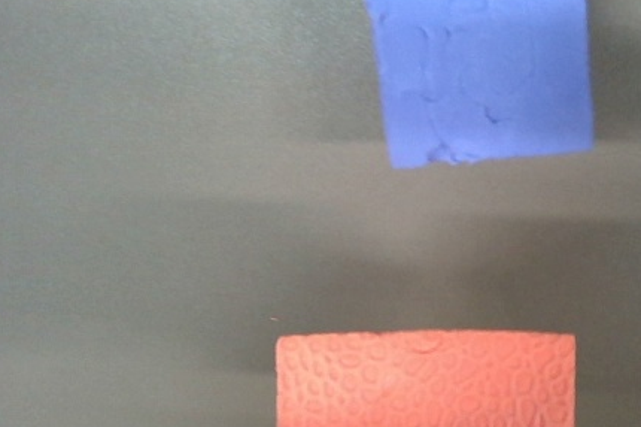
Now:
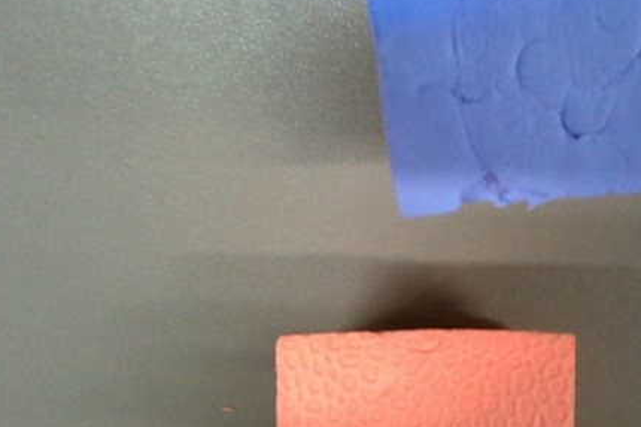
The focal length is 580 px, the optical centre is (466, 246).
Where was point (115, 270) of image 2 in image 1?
[199, 215]
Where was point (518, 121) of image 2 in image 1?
[460, 113]
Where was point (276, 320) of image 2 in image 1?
[310, 252]
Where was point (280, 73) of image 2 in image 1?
[317, 79]
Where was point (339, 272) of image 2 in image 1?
[355, 218]
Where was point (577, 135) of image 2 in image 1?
[495, 121]
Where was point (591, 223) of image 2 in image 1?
[531, 185]
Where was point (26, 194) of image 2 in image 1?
[141, 160]
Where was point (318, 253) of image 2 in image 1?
[340, 204]
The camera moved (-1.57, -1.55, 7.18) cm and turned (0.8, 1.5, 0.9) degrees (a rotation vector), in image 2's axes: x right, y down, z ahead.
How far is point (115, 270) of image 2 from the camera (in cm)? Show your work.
Match in image 1: (199, 215)
Lens distortion: small
Corrected for the turn = (199, 215) rotated by (-0.8, -1.5, -0.9) degrees = (180, 227)
Shift in x = 180 - 115 = 65 px
Pixels from centre = 180 - 466 = -286 px
Depth = (focal length × move right - pixels from centre × move ahead) / shift = (580 × (-1.57) - (-286) × 7.18) / 65 = (-910.6 - (-2053.48)) / 65 = 1142.88 / 65 = 17.6 cm
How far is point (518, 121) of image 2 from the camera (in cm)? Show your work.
Match in image 1: (460, 113)
Lens distortion: small
Corrected for the turn = (460, 113) rotated by (-0.8, -1.5, -0.9) degrees = (443, 122)
Shift in x = 443 - 518 = -75 px
Pixels from centre = 443 - 466 = -23 px
Depth = (focal length × move right - pixels from centre × move ahead) / shift = (580 × (-1.57) - (-23) × 7.18) / (-75) = (-910.6 - (-165.14)) / (-75) = -745.46 / (-75) = 9.9 cm
